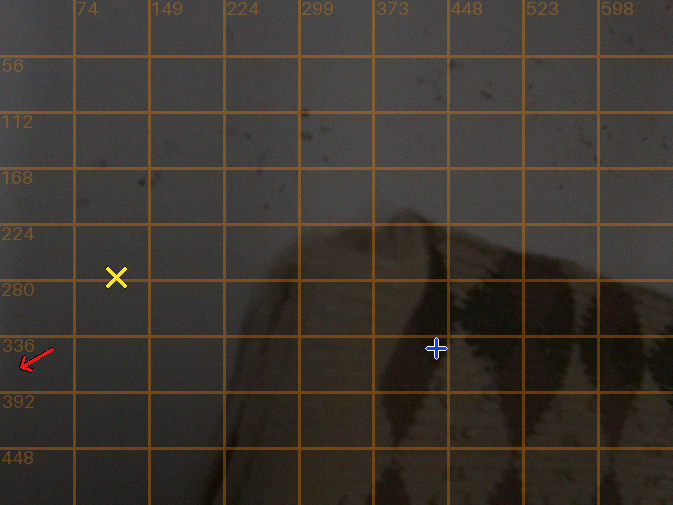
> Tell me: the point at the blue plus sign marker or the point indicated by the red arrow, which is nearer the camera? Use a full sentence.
Weighing the point at the blue plus sign marker against the point indicated by the red arrow for camera distance, the nearer is the point indicated by the red arrow.
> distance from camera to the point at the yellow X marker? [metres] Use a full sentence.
The estimated depth of the point at the yellow X marker from the camera is 0.093 meters.
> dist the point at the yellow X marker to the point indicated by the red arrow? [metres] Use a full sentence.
Measured point to point, the point at the yellow X marker and the point indicated by the red arrow are 0.017 meters apart.
